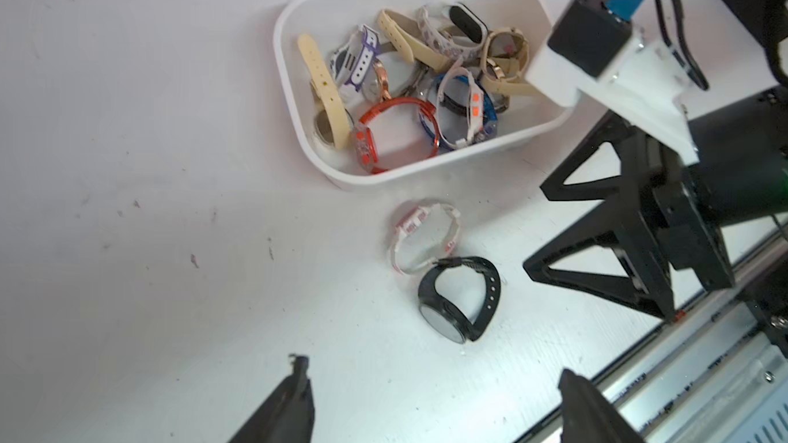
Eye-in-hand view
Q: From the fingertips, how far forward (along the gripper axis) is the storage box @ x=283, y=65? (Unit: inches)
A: It's 9.4 in.
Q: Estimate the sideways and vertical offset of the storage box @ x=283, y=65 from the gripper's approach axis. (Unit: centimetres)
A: You'd move 11.3 cm left and 2.7 cm up.
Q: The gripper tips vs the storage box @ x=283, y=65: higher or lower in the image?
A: The gripper tips are lower in the image.
